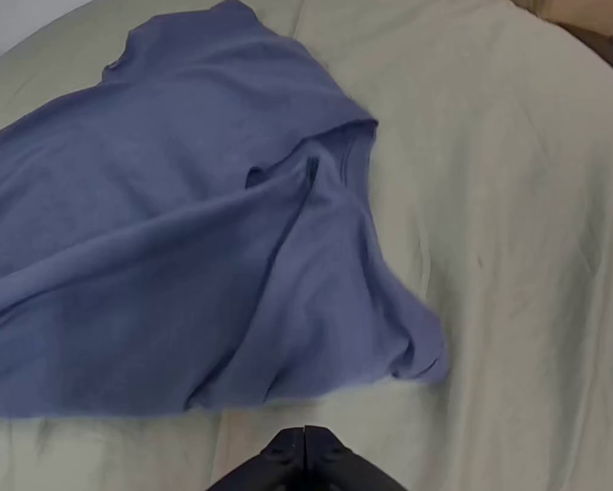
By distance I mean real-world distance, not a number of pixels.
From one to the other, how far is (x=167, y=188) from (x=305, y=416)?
179 millimetres

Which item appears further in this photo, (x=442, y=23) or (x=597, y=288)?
(x=442, y=23)

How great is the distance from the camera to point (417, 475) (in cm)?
13.0

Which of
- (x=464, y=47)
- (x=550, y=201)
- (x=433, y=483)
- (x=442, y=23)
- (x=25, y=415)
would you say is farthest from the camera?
(x=442, y=23)

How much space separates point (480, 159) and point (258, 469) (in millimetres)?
240

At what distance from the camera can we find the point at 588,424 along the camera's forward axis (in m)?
0.13

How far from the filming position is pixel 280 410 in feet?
0.50

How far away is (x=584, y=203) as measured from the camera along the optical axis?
0.20 m

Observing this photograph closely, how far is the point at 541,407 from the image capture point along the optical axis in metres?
0.14

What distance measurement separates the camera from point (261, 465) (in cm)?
7.6

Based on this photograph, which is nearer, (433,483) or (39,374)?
(433,483)

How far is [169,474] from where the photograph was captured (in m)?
0.14

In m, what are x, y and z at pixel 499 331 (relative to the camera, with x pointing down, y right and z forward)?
(0.043, 0.106, 0.162)

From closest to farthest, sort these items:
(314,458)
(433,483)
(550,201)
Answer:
(314,458) → (433,483) → (550,201)

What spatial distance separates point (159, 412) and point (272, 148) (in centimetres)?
18.2

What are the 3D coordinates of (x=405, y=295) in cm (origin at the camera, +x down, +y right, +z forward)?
(2.5, 5.1, 17.0)

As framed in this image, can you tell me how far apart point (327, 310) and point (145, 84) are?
0.31 m

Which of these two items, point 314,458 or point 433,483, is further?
point 433,483

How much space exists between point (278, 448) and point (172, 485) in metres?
0.10

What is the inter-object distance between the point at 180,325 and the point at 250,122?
165mm

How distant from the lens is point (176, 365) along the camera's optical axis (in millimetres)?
160

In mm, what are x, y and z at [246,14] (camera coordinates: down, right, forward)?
(-282, -70, 354)

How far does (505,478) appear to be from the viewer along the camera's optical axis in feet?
0.40
